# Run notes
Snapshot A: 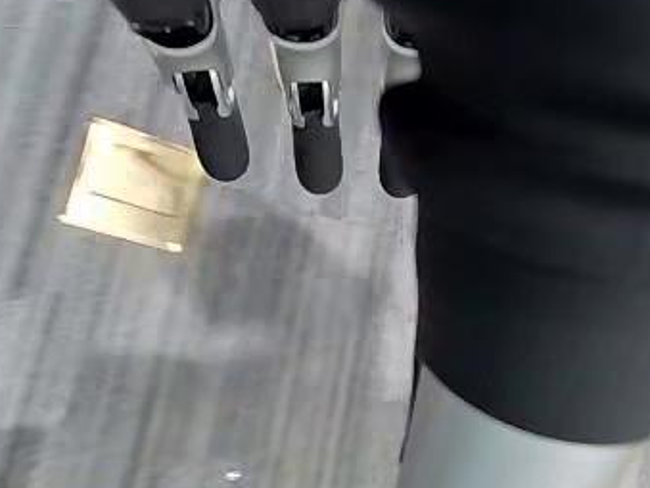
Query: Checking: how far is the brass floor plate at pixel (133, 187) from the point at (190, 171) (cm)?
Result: I get 6 cm.
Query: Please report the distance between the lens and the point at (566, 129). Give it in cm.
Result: Depth: 5 cm.
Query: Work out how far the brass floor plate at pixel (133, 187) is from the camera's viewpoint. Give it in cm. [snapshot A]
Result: The brass floor plate at pixel (133, 187) sits about 65 cm away.
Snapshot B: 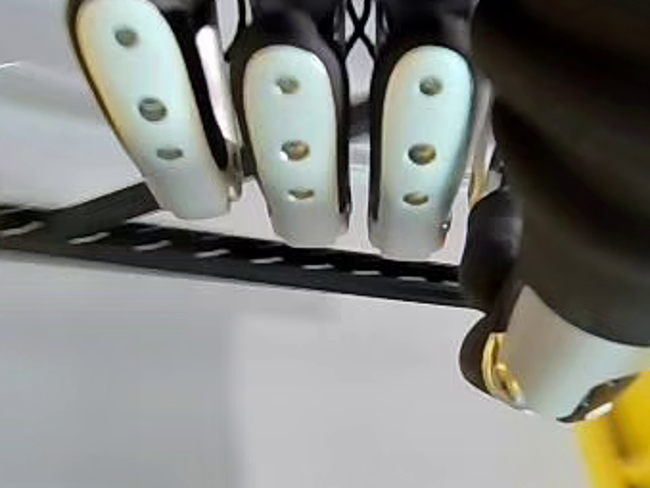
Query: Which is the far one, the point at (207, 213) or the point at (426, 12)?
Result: The point at (207, 213) is further away.
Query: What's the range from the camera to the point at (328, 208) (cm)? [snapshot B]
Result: About 12 cm.
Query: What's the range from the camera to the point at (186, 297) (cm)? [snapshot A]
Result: It's 64 cm away.
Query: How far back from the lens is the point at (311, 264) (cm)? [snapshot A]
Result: I'd say 66 cm.
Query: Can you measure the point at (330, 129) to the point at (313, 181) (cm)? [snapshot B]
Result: About 1 cm.
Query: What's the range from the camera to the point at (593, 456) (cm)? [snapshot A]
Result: 8 cm.
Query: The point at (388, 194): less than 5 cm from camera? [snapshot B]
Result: no
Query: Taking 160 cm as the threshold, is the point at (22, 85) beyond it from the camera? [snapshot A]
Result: no
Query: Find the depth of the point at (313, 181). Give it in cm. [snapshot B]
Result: It's roughly 11 cm from the lens.
